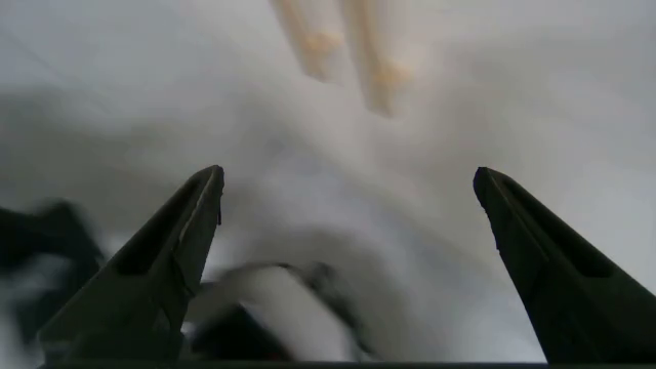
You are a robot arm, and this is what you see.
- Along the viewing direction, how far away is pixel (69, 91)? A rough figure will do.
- 52 centimetres.
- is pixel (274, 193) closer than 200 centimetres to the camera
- Yes.
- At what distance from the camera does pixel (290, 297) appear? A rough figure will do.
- 81 centimetres.
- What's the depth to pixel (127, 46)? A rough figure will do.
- 51 centimetres.
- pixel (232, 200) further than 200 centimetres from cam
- No.
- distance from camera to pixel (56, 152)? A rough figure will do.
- 58 centimetres.
